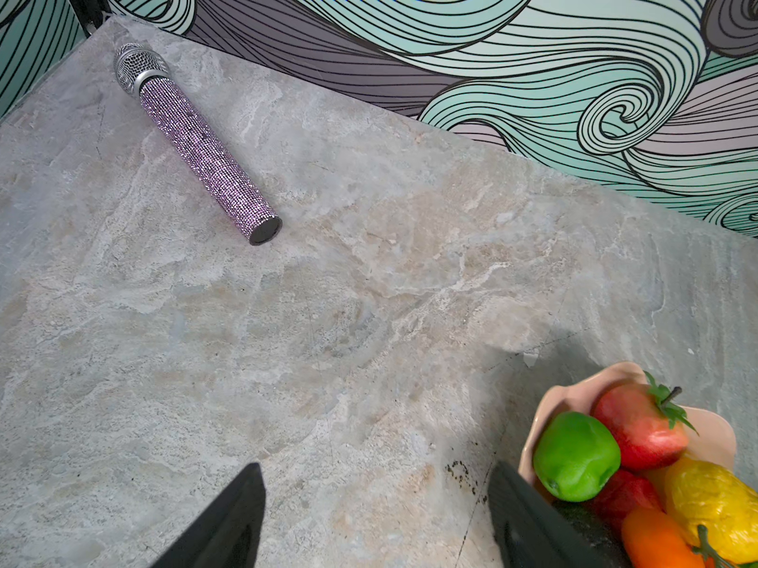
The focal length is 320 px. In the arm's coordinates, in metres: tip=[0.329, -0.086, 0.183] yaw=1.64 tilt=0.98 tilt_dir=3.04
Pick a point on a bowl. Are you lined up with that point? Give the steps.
Bowl: pixel (713, 444)
Spot straight below the gripper: (316, 476)
Offset right in the image ≈ 0.333 m
Offset up in the image ≈ 0.020 m
Image right, in the arm's axes = (cos(yaw), sin(yaw)) = (cos(1.64), sin(1.64)) = (-0.069, 0.998)
Image up, in the arm's axes = (-sin(yaw), cos(yaw)) = (-0.998, -0.069)
Move = offset right × image right + offset up × image up = 0.333 × (-0.069, 0.998) + 0.020 × (-0.998, -0.069) = (-0.043, 0.331) m
New position = tip + move = (0.329, -0.086) + (-0.043, 0.331) = (0.286, 0.245) m
Distance to move = √((-0.043)² + 0.331²) = 0.334 m
Lined up (within 0.02 m)? 0.334 ≥ 0.02, so no
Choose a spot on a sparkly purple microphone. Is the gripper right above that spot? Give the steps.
Sparkly purple microphone: pixel (141, 69)
Spot straight below the gripper: (316, 476)
Offset right in the image ≈ -0.203 m
Offset up in the image ≈ 0.331 m
Image right, in the arm's axes = (cos(yaw), sin(yaw)) = (cos(1.64), sin(1.64)) = (-0.069, 0.998)
Image up, in the arm's axes = (-sin(yaw), cos(yaw)) = (-0.998, -0.069)
Move = offset right × image right + offset up × image up = -0.203 × (-0.069, 0.998) + 0.331 × (-0.998, -0.069) = (-0.316, -0.225) m
New position = tip + move = (0.329, -0.086) + (-0.316, -0.225) = (0.013, -0.311) m
Distance to move = √((-0.316)² + (-0.225)²) = 0.388 m
Lined up (within 0.02 m)? 0.388 ≥ 0.02, so no
